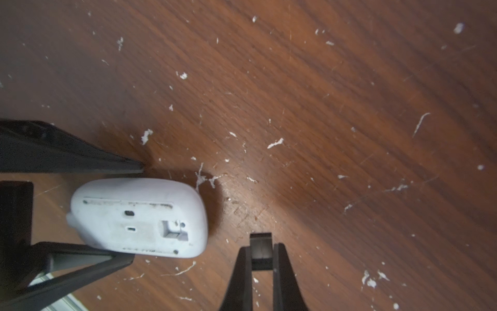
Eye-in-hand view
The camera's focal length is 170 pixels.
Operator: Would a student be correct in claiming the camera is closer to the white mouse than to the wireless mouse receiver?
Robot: no
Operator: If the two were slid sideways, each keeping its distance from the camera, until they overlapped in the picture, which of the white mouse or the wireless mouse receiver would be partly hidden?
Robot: the white mouse
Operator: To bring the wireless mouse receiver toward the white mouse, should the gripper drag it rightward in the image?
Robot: no
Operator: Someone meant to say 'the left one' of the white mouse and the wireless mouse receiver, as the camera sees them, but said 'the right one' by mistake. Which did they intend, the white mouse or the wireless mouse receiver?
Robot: the white mouse
